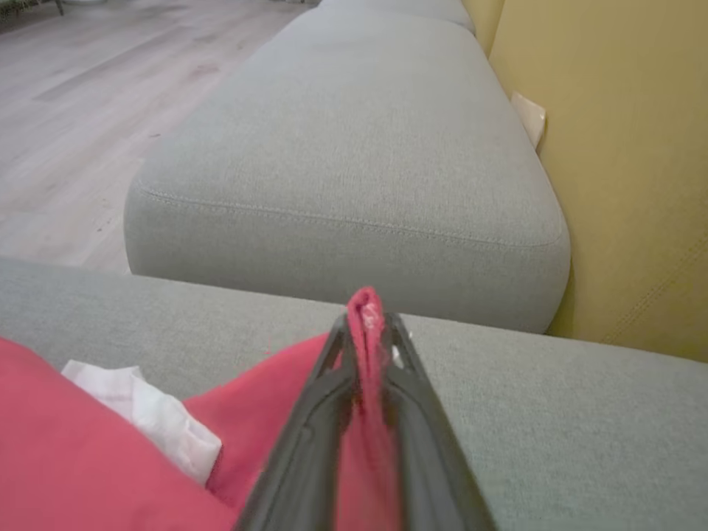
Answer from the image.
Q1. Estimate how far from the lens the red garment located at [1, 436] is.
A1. about 12.9 cm

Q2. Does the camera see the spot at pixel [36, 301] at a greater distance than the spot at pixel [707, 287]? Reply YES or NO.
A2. NO

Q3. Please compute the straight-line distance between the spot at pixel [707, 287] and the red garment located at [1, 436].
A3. about 51.1 cm

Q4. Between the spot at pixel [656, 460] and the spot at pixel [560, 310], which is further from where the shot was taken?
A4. the spot at pixel [560, 310]

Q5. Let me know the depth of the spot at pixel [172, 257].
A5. about 43.1 cm

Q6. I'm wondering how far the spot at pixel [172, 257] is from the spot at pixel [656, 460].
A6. about 47.2 cm

